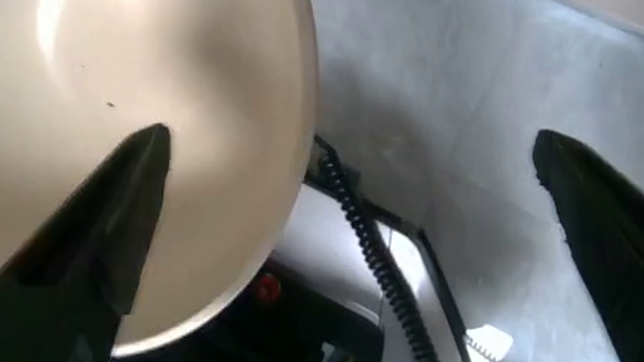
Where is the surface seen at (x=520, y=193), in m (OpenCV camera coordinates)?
(0.258, 0.016, 0.632)

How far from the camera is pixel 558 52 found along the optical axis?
0.60 metres

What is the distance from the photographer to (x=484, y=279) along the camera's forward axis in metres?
0.66

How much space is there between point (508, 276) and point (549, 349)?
11.1 centimetres

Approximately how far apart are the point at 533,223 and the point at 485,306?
0.13 metres

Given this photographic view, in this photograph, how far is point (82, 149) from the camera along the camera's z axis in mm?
158

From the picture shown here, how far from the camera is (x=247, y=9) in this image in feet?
0.43

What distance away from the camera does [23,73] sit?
0.496 ft

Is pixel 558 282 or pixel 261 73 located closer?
pixel 261 73

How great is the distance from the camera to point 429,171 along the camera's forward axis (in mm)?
657

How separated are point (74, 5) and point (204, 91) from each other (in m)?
0.05

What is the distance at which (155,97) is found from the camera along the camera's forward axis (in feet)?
0.51

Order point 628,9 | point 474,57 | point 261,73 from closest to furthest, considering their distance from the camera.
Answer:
1. point 261,73
2. point 628,9
3. point 474,57

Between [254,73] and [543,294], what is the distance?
0.62m

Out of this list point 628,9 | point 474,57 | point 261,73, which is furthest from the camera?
point 474,57

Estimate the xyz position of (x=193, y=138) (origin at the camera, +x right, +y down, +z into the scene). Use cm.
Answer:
(-4.1, -1.4, 15.4)

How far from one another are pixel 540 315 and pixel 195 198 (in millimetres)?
618

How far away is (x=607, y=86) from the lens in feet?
1.94

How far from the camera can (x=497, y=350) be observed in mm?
679

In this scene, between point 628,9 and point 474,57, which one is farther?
point 474,57

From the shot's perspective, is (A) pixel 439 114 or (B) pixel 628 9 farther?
(A) pixel 439 114

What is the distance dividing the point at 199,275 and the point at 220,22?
74 mm

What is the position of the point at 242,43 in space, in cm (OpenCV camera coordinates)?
(-2.3, -4.0, 13.8)
